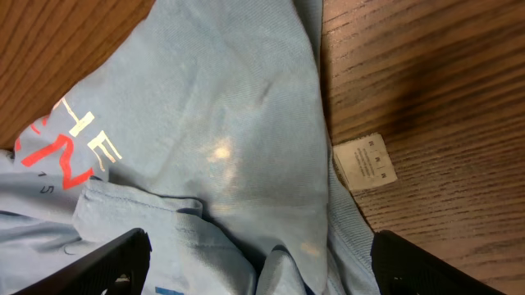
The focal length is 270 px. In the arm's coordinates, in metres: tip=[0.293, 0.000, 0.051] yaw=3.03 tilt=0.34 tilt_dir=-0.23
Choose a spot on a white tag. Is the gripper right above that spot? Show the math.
White tag: at (362, 158)
Spot straight below the gripper: (295, 174)
Offset right in the picture ≈ 0.033 m
Offset up in the picture ≈ 0.013 m
Picture right, in the arm's axes = (cos(yaw), sin(yaw)) = (cos(3.03), sin(3.03)) = (-0.994, 0.111)
Picture up, in the arm's axes = (-sin(yaw), cos(yaw)) = (-0.111, -0.994)
Move = offset right * picture right + offset up * picture up = 0.033 * (-0.994, 0.111) + 0.013 * (-0.111, -0.994) = (-0.034, -0.009) m
Target = tip + move = (0.293, 0.000) + (-0.034, -0.009) = (0.259, -0.009) m
Length of the move = sqrt((-0.034)^2 + (-0.009)^2) = 0.035 m
Lined up (within 0.02 m)? 0.035 >= 0.02, so no
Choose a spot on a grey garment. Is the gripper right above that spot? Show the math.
Grey garment: at (190, 121)
Spot straight below the gripper: (295, 174)
Offset right in the picture ≈ -0.064 m
Offset up in the picture ≈ 0.022 m
Picture right, in the arm's axes = (cos(yaw), sin(yaw)) = (cos(3.03), sin(3.03)) = (-0.994, 0.111)
Picture up, in the arm's axes = (-sin(yaw), cos(yaw)) = (-0.111, -0.994)
Move = offset right * picture right + offset up * picture up = -0.064 * (-0.994, 0.111) + 0.022 * (-0.111, -0.994) = (0.061, -0.029) m
Target = tip + move = (0.293, 0.000) + (0.061, -0.029) = (0.354, -0.029) m
Length of the move = sqrt(0.061^2 + (-0.029)^2) = 0.068 m
Lined up (within 0.02 m)? 0.068 >= 0.02, so no
